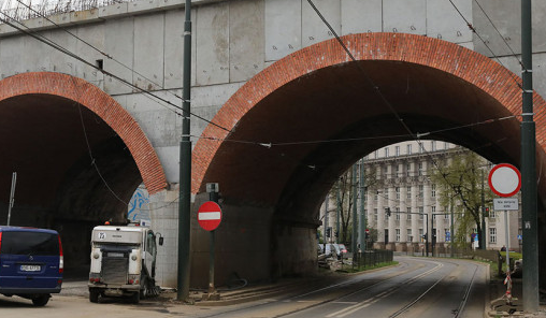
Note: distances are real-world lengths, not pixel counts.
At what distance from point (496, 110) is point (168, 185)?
30.0 feet

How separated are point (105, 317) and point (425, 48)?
382 inches

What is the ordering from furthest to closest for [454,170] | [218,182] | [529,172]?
[454,170] > [218,182] > [529,172]

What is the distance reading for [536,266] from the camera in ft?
47.7

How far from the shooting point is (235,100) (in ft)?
64.2

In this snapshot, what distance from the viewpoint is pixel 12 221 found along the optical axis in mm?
29320

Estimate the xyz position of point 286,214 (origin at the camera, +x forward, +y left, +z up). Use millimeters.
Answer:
(29035, -539, -2242)

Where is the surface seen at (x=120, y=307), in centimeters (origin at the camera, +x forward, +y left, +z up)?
(1647, 352, -345)

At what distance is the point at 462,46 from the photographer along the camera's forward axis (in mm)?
17200

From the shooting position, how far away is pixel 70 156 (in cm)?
2997

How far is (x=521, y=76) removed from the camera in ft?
53.4

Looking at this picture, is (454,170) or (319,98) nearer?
(319,98)

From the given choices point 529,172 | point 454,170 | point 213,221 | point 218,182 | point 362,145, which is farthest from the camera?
point 454,170

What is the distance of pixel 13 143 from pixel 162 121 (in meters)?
8.44

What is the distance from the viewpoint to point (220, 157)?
65.7 feet

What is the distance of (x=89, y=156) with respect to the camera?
31.2 m

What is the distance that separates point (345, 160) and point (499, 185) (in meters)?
16.9

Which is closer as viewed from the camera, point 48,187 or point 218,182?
point 218,182

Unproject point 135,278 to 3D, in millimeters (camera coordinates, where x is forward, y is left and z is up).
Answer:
(17281, 3332, -2912)

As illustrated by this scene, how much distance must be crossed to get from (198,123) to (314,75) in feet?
12.3

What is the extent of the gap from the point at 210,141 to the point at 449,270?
104ft

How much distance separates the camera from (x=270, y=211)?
2662 cm

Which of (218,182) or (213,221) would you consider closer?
(213,221)
